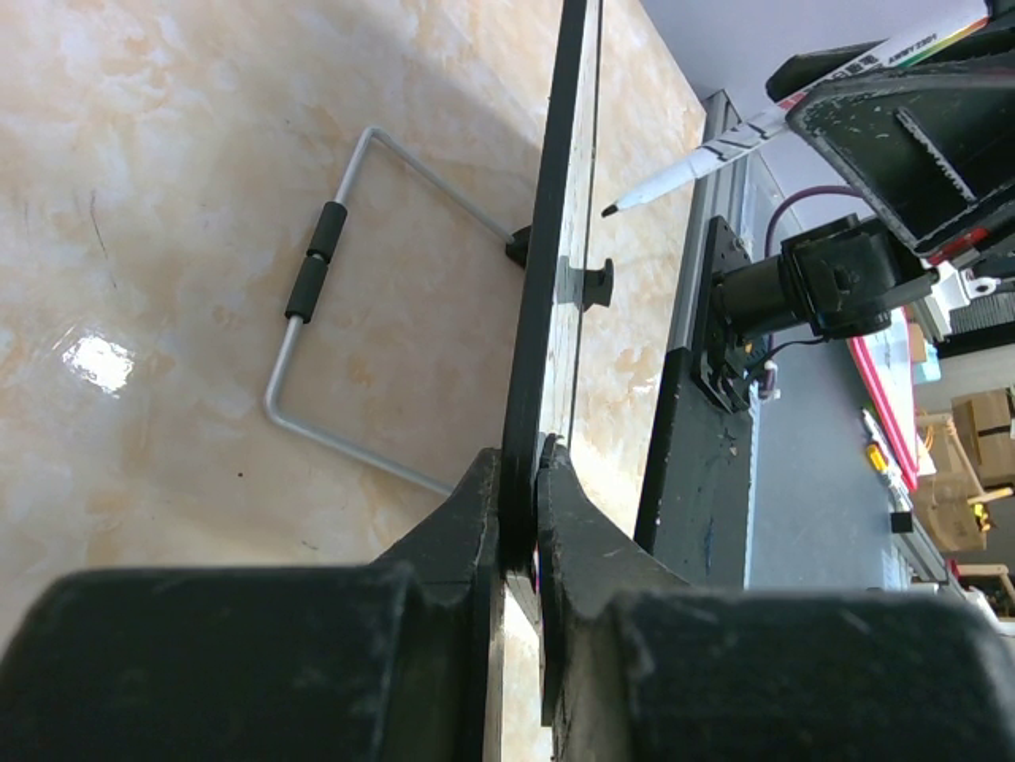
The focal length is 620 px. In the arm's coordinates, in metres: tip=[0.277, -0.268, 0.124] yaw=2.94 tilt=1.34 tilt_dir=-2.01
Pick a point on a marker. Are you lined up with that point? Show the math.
Marker: at (907, 48)
Going straight down, the gripper lands at: (302, 514)
Offset right in the picture ~ 0.082 m
Offset up in the picture ~ 0.128 m
Picture right, in the arm's axes = (cos(yaw), sin(yaw)) = (cos(2.94), sin(2.94)) = (-0.980, 0.200)
Picture up, in the arm's axes = (-sin(yaw), cos(yaw)) = (-0.200, -0.980)
Move = offset right * picture right + offset up * picture up = 0.082 * (-0.980, 0.200) + 0.128 * (-0.200, -0.980) = (-0.106, -0.109) m
Goal = tip + move = (0.277, -0.268) + (-0.106, -0.109) = (0.171, -0.377) m
Distance to move = sqrt((-0.106)**2 + (-0.109)**2) = 0.152 m
Lined up (within 0.02 m)? 0.152 >= 0.02, so no
